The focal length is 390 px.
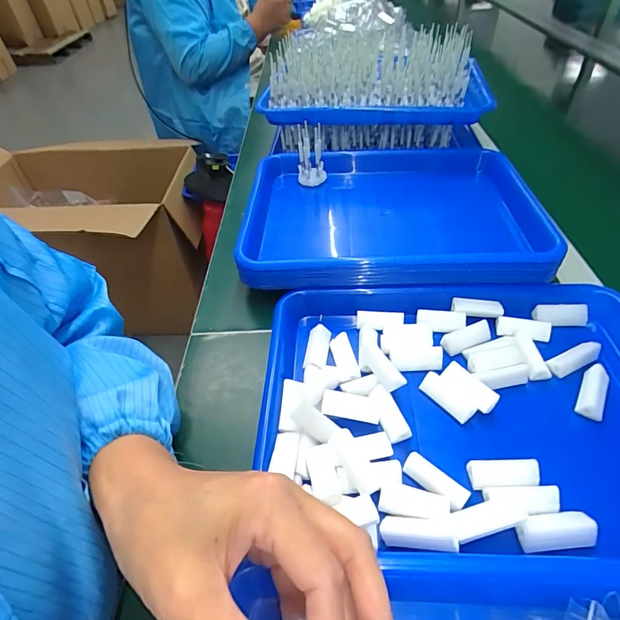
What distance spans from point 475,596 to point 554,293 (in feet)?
0.91

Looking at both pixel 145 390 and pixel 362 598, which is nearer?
pixel 362 598

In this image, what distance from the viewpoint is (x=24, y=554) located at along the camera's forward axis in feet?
0.55

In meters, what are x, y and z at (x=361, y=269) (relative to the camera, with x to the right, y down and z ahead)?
(0.051, -0.040, 0.390)

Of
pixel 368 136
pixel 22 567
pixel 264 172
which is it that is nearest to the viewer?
pixel 22 567

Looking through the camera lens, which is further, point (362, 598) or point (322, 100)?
point (322, 100)

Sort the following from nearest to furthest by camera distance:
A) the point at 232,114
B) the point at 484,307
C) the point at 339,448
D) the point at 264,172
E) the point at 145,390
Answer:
the point at 145,390
the point at 339,448
the point at 484,307
the point at 264,172
the point at 232,114

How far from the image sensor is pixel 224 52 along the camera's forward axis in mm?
1321

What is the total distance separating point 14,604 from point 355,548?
0.14m

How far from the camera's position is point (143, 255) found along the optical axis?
1.04m

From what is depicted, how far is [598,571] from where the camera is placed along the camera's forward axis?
0.727 feet

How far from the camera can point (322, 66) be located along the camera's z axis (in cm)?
56.5

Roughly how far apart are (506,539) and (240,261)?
317 millimetres

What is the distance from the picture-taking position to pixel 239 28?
1.17 m

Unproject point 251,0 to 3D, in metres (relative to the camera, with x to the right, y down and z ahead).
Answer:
(-0.187, -0.999, 1.267)

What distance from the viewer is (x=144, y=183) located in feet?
4.24

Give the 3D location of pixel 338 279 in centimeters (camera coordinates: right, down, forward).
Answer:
(2.8, -3.1, 39.8)

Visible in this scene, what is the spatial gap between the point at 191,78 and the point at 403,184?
940 millimetres

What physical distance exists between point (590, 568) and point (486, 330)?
192mm

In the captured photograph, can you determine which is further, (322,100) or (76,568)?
(322,100)

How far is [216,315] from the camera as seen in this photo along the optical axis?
0.43 m

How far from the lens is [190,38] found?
114.2cm

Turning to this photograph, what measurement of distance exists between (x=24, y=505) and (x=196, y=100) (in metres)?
1.43
